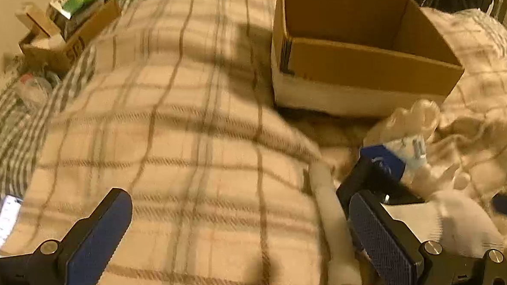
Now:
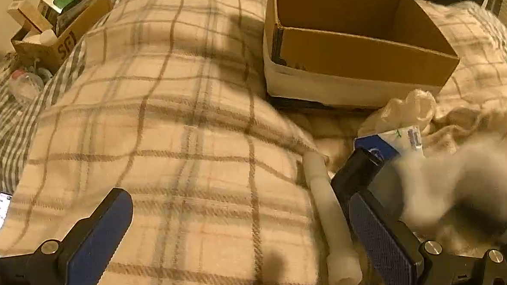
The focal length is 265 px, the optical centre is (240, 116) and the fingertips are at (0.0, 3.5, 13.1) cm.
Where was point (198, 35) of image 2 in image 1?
[207, 43]
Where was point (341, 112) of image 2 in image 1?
[347, 121]
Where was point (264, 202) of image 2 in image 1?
[271, 210]
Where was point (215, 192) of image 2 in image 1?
[224, 200]
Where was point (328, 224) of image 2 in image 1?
[331, 231]
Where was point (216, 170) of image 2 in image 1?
[226, 178]
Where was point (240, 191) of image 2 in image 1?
[248, 199]
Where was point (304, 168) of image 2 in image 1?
[310, 176]
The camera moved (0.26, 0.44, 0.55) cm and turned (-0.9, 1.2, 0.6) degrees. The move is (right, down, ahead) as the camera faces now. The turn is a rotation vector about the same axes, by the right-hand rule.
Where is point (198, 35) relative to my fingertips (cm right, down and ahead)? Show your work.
Same point in image 1: (207, 43)
Lens distortion: small
Without the rotation = (207, 43) rotated by (0.9, -1.2, -0.6) degrees = (200, 39)
Shift in y = 39 - 35 = 4 px, too small to triangulate
Depth ≈ 30.6 cm
Right of the camera ≈ -5.0 cm
Down from the camera ≈ -9.8 cm
Offset = (right, down, depth) - fingertips = (-5.0, -9.8, 30.6) - (0.0, 3.5, 13.1) = (-5.0, -13.3, 17.5) cm
Between the fingers? no
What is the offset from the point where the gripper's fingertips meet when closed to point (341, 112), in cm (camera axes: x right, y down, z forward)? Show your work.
Same point in image 1: (347, 121)
Lens distortion: small
Without the rotation = (347, 121) rotated by (0.9, -1.2, -0.6) degrees = (341, 116)
Shift in y = 116 - 112 = 4 px, too small to triangulate
Depth ≈ 29.3 cm
Right of the camera ≈ 11.8 cm
Down from the camera ≈ -0.4 cm
Offset = (right, down, depth) - fingertips = (11.8, -0.4, 29.3) - (0.0, 3.5, 13.1) = (11.8, -3.9, 16.2) cm
Between the fingers? no
